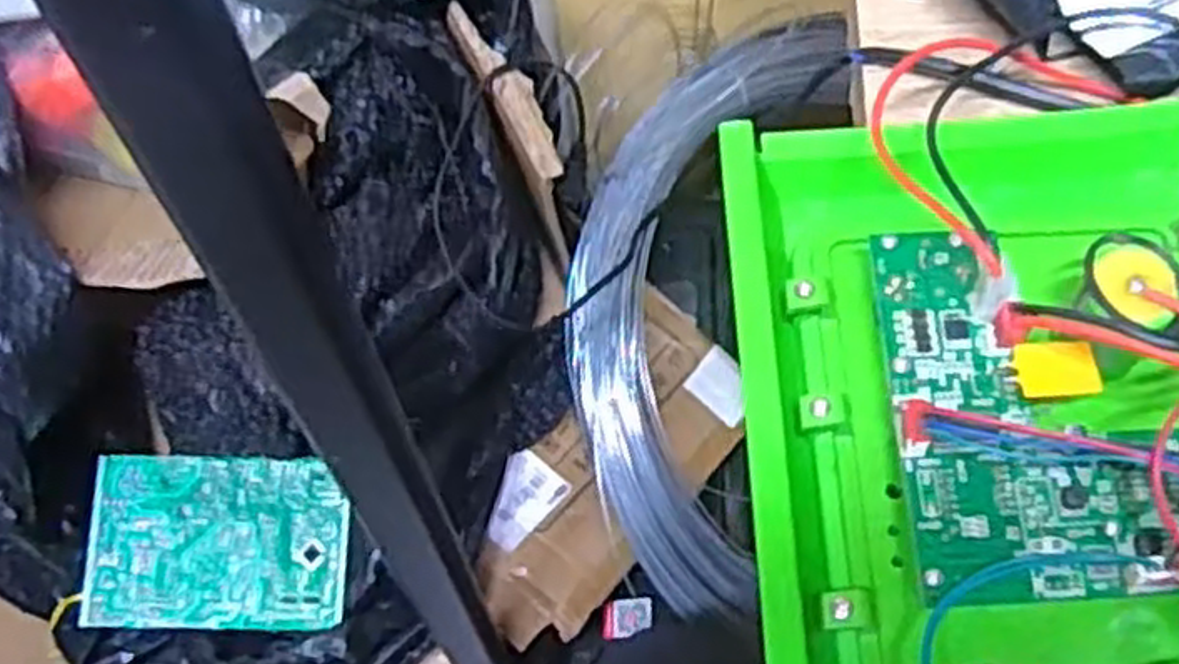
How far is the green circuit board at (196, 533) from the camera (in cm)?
77.1
